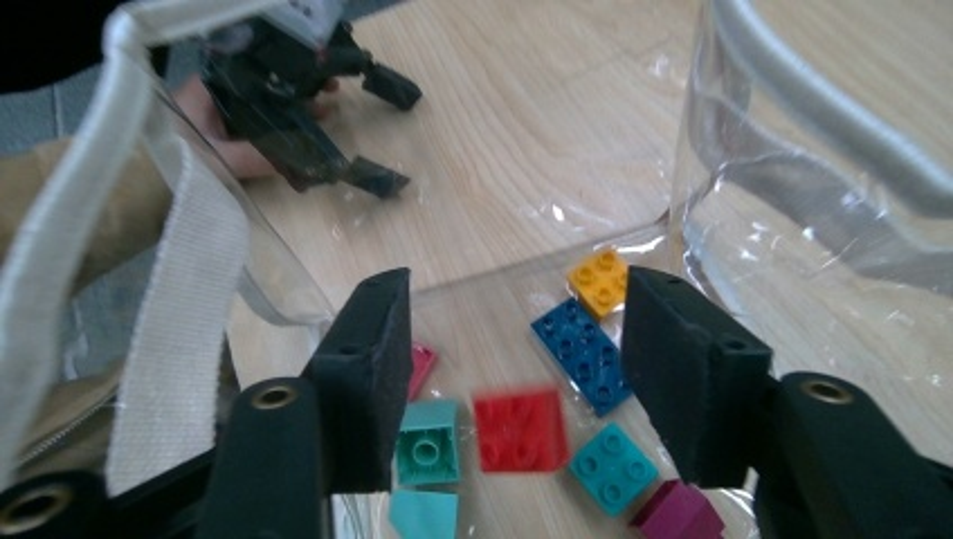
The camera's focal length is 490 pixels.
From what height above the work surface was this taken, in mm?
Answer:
It's 279 mm up.
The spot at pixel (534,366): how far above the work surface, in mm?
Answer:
It's 0 mm up.
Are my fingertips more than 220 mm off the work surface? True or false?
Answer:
false
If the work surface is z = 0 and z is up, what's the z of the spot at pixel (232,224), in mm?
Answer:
Its height is 149 mm.
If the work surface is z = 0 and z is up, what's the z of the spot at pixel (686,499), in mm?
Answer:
It's 31 mm up.
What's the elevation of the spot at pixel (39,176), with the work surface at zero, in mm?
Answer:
It's 56 mm up.
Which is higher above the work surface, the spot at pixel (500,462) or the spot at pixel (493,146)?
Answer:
It's the spot at pixel (500,462).
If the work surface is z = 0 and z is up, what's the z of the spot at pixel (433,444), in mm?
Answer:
It's 27 mm up.
